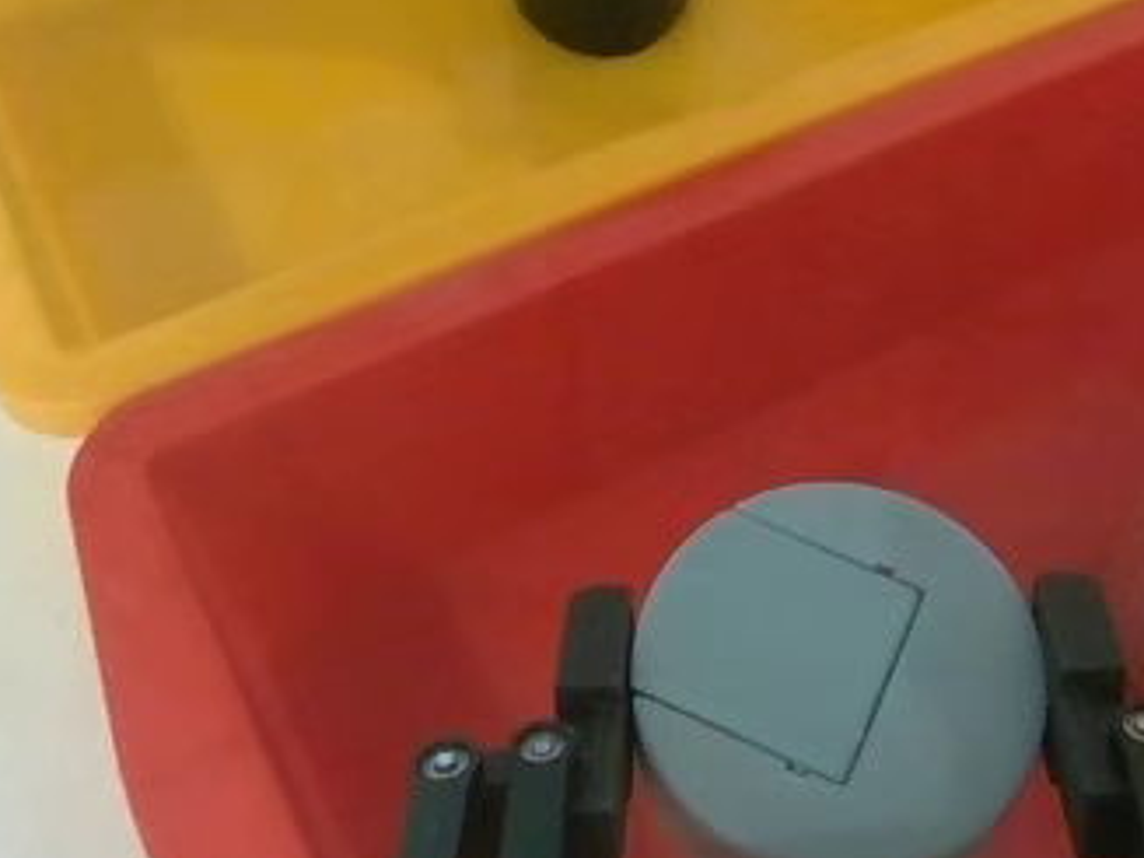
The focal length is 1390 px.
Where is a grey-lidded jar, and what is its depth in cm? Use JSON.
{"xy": [841, 677], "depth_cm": 16.3}
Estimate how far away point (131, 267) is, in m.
0.291
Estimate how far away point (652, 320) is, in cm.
23.4
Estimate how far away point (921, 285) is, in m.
0.278
